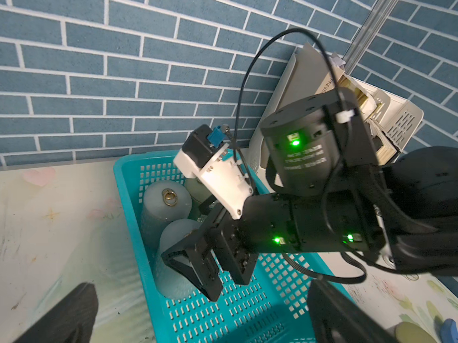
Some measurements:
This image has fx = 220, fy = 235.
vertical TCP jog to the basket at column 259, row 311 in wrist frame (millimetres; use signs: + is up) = -282
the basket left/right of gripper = right
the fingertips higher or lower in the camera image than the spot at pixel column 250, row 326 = higher
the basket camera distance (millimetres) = 361
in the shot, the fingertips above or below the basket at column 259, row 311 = above
